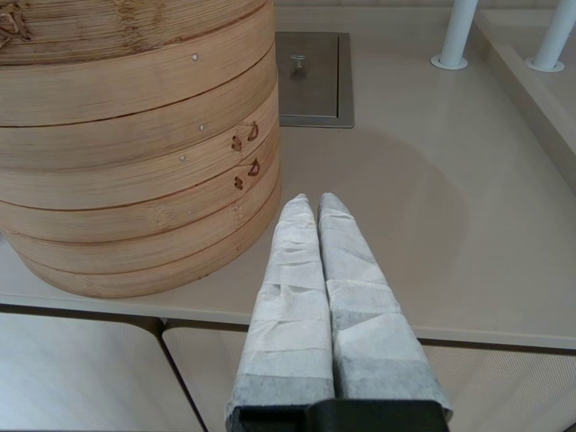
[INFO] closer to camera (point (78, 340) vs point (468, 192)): point (78, 340)
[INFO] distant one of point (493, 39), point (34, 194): point (493, 39)
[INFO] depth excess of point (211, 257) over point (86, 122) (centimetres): 9.1
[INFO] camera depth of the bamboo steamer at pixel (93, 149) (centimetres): 19.2
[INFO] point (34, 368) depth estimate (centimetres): 33.0
